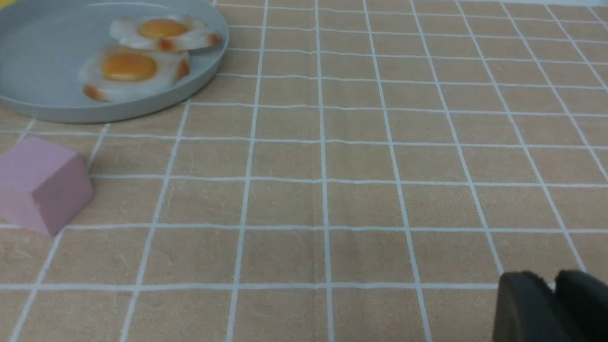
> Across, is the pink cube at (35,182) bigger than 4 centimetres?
Yes.
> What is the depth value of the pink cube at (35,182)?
Approximately 25.5 centimetres.
